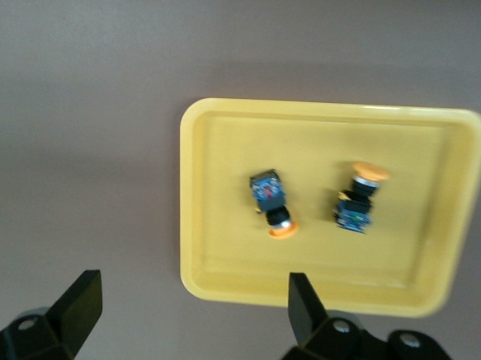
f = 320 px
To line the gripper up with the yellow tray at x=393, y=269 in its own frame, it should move 243 mm to the right and 109 mm down.
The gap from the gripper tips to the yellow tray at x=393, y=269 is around 358 mm.
